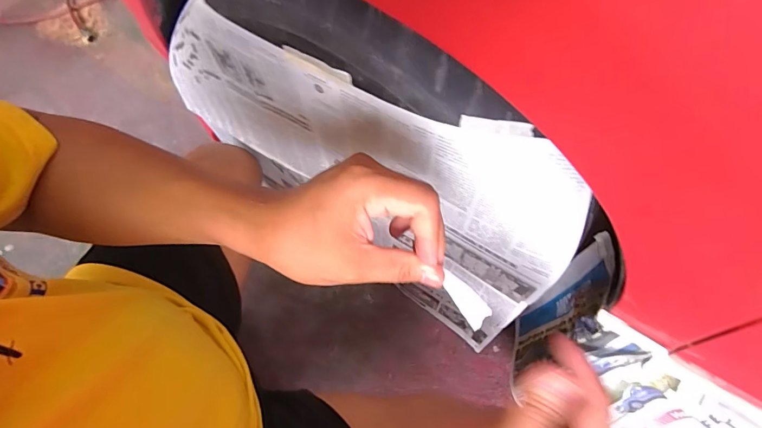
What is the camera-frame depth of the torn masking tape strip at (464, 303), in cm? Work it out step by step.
Edge pixels: (444, 268), (483, 323)
Real size across the view ≈ 4.6 cm
Size in pixels = √((483 − 444)² + (323 − 268)²) = 67 px
Focal length ≈ 400 px
Depth = focal length × real size / size in pixels = 400 × 4.6 / 67 = 27.5 cm
